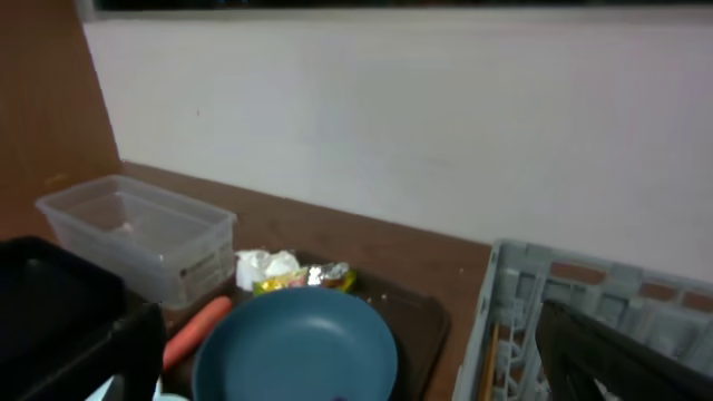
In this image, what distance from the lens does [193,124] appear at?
842mm

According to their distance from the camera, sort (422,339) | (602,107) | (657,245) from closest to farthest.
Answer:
1. (422,339)
2. (602,107)
3. (657,245)

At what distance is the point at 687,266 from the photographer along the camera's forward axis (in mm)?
525

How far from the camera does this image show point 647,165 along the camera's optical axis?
498mm

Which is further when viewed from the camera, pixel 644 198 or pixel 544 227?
pixel 544 227

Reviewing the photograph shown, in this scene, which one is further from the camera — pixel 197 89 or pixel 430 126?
pixel 197 89

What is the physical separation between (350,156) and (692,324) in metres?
0.54

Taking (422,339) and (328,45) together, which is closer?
(422,339)

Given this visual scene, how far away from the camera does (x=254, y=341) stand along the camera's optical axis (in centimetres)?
41.9

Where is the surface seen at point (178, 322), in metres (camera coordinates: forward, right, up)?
(0.461, -0.223, -0.159)

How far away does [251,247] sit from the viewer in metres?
0.63

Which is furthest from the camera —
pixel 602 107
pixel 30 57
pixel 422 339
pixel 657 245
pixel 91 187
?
pixel 30 57

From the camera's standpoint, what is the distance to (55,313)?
1.565ft

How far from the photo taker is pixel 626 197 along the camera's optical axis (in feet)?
1.72

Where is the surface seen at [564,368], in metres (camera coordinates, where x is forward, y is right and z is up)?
(0.085, 0.050, -0.040)

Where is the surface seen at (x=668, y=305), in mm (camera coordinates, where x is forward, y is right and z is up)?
(414, 365, -124)

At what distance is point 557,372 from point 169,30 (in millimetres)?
900

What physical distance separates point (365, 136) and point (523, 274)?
1.152 feet

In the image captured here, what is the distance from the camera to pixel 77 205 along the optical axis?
23.97 inches

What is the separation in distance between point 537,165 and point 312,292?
39.2cm

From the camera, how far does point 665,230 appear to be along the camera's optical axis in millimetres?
519

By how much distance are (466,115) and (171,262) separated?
475mm

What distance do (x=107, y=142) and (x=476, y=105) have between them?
3.128 feet
